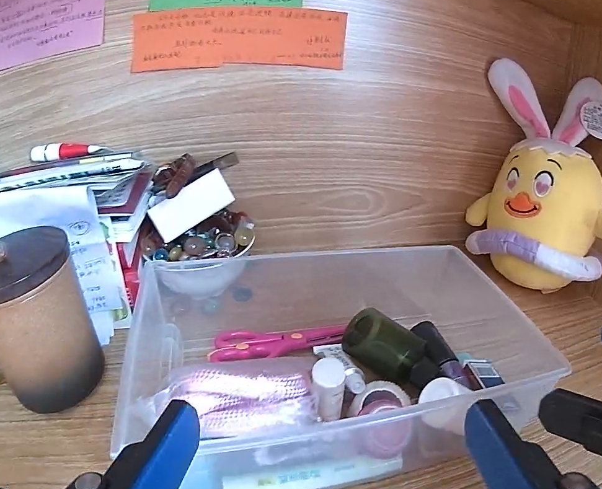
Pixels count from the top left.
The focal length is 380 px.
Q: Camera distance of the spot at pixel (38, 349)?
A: Approximately 19.8 cm.
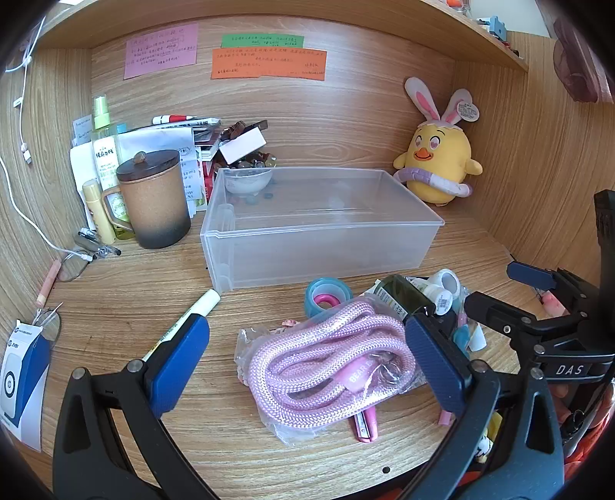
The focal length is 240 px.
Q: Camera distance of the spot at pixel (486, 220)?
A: Approximately 39.3 cm.
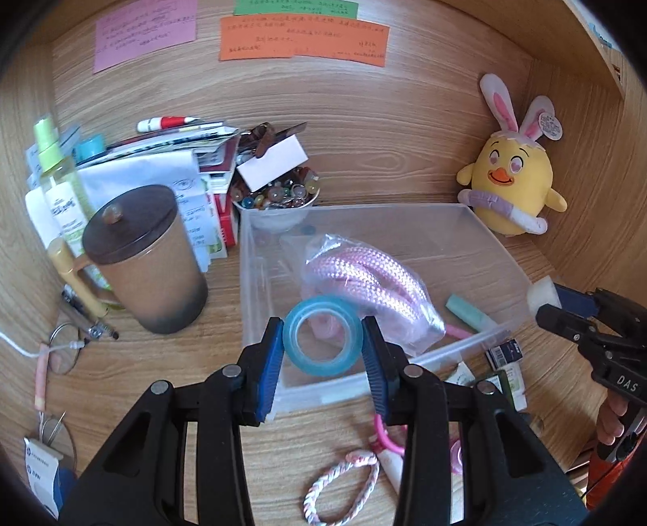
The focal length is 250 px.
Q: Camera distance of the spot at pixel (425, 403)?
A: Approximately 6.1 cm.
